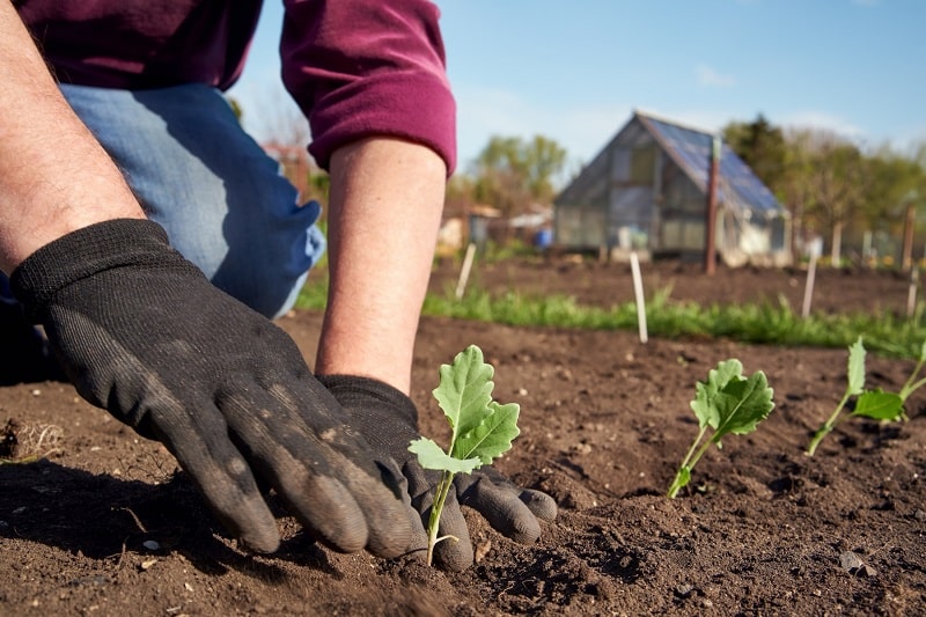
Is the wooden stake at (639, 295) set back farther from the camera than the denim jeans at (207, 189)?
Yep.
Tell me which of the spot at pixel (386, 298) and the spot at pixel (201, 448) sits nearer to the lens.
The spot at pixel (201, 448), by the look of it.
Tell me the distance between the camera and the spot at pixel (41, 19). (in centimetres)
I'd estimate 129.1 cm.
What's the distance to the spot at pixel (203, 401) from the camera position? (in centimetres)
89.6 cm from the camera.
